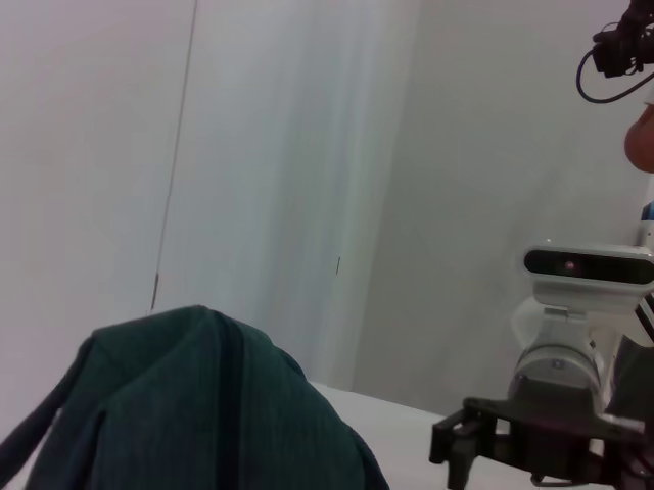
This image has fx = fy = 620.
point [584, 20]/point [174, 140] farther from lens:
point [584, 20]
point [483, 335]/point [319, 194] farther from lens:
point [483, 335]
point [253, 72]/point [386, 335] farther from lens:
point [386, 335]
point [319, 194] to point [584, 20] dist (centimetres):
93
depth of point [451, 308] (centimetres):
175
